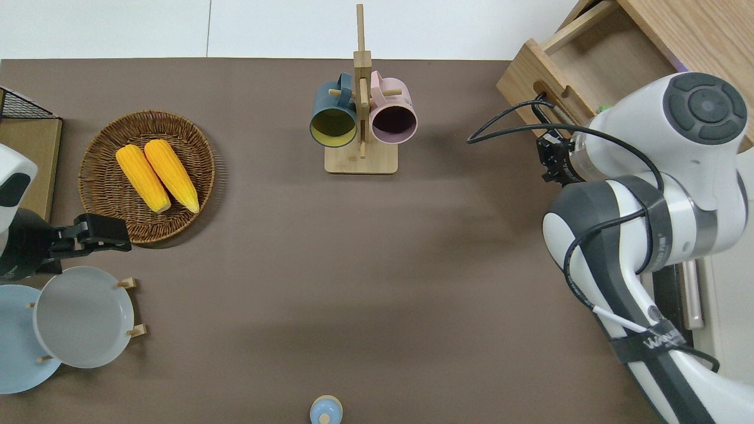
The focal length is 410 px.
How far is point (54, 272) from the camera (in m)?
0.507
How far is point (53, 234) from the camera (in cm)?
41.3
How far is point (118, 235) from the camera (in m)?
0.462
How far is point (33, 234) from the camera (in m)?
0.389
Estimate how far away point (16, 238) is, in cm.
36.9
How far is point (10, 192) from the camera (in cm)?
34.6
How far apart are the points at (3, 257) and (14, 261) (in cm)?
1.2
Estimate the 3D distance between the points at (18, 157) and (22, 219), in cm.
6.9
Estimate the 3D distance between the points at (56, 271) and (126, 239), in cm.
12.4
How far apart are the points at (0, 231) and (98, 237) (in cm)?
9.2
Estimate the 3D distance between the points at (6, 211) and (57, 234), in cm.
7.6
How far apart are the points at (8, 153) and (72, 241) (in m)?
0.117
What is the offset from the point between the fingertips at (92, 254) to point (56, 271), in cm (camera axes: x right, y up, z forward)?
-3.8, -2.0, -0.9
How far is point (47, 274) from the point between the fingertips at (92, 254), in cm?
5.0
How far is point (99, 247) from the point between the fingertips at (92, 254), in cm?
7.4
